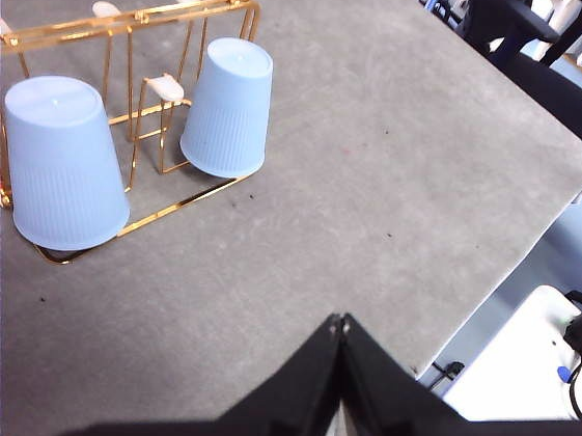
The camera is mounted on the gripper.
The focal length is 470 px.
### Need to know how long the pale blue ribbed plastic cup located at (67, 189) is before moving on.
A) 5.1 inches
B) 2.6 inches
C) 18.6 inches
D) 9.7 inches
A

